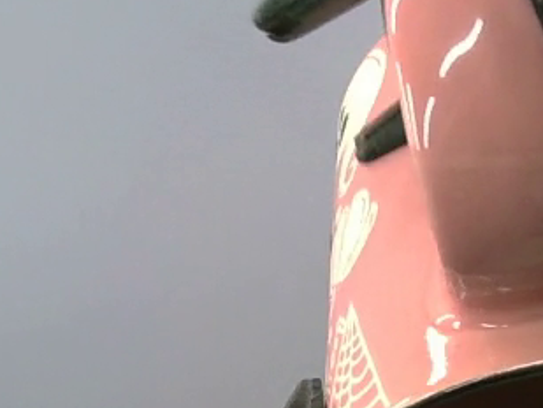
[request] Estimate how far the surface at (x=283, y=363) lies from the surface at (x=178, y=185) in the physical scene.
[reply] 7.5 in.
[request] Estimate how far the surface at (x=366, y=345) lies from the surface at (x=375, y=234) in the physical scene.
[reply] 0.9 in.
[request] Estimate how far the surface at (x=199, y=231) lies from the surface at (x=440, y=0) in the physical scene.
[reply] 21.7 in.
